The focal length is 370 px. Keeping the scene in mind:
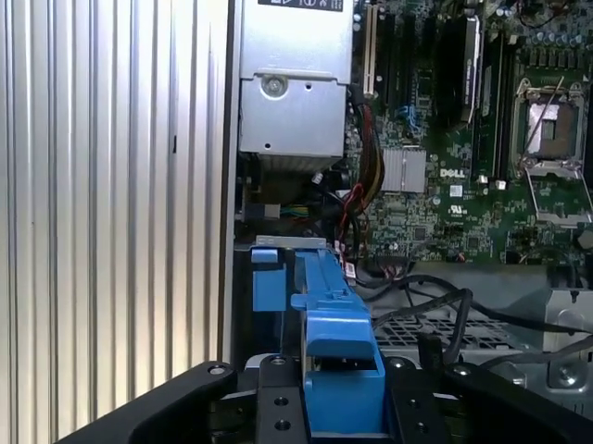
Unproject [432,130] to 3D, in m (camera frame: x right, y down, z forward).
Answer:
(0.141, -0.100, 0.379)

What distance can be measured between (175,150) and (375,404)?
0.346 meters

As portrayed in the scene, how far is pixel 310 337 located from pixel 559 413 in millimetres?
65

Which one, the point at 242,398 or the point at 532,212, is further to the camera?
the point at 532,212

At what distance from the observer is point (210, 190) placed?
39.1 cm

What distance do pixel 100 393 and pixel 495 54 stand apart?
0.539 metres

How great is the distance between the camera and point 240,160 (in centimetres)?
24.2

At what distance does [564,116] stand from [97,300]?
0.532 m

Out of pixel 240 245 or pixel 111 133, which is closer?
pixel 240 245

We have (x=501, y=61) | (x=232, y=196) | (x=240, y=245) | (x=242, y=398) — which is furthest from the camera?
(x=501, y=61)

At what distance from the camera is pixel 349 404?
4.13 inches

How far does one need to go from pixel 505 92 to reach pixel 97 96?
0.422m

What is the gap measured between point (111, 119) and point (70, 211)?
0.104 meters

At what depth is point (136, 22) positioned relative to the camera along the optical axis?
1.227 feet

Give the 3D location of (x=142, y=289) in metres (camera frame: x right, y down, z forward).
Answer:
(-0.163, 0.067, 0.386)

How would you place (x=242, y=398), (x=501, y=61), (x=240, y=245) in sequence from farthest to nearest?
(x=501, y=61) → (x=240, y=245) → (x=242, y=398)

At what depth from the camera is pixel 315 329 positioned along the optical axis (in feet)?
0.364

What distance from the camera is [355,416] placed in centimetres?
10.5

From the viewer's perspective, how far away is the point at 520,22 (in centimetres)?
37.7

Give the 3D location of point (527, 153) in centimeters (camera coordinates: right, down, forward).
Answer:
(24.6, -7.9, 38.6)

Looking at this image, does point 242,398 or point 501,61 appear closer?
point 242,398

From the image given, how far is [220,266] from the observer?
0.223m

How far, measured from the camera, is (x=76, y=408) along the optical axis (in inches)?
14.94
